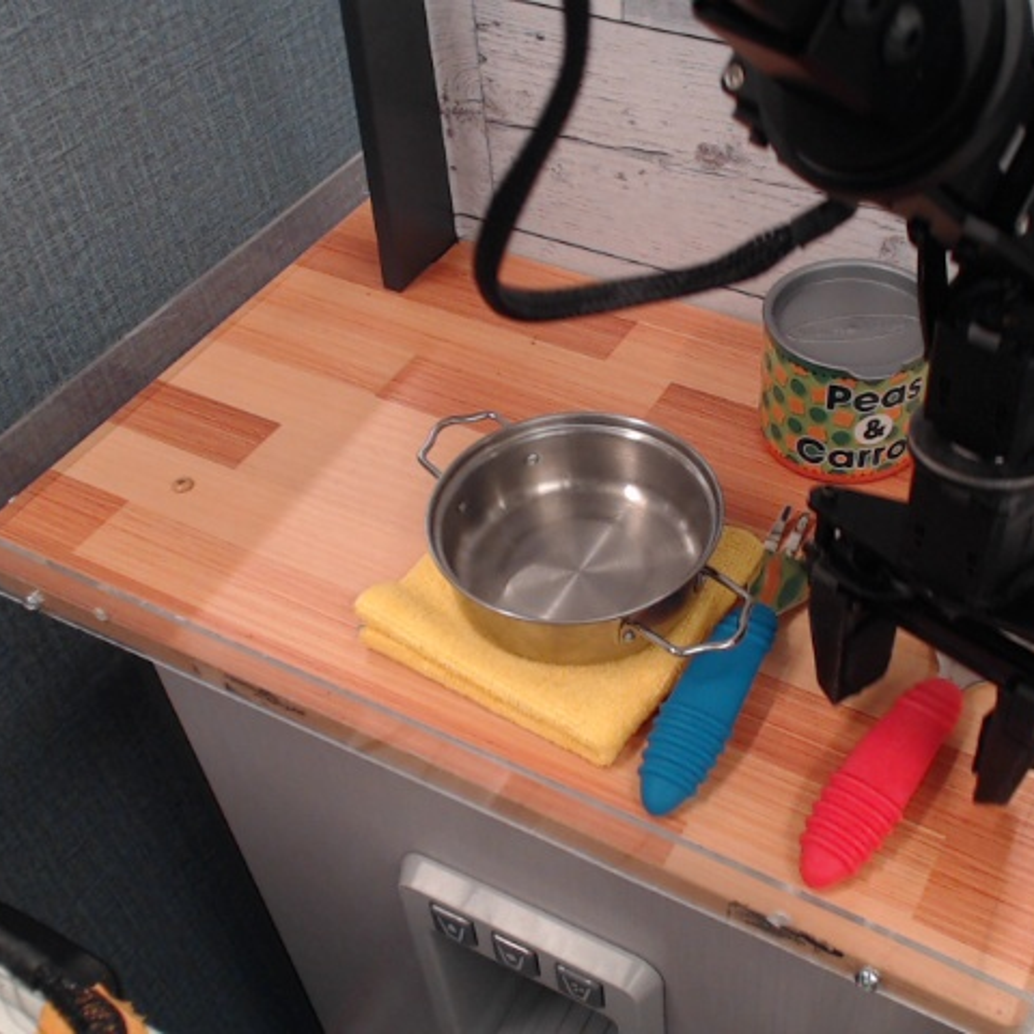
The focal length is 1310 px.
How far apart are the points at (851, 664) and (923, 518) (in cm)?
7.2
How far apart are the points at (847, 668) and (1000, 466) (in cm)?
10.3
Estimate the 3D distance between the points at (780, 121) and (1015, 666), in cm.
17.4
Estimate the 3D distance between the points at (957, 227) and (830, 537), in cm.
15.1
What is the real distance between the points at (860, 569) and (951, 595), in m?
0.039
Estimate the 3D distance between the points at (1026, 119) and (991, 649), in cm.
17.7
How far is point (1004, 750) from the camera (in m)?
0.358
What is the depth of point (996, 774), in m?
0.366
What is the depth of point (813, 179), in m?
0.236
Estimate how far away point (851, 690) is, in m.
0.410
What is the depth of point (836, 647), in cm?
39.1
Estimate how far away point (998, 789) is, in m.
0.368
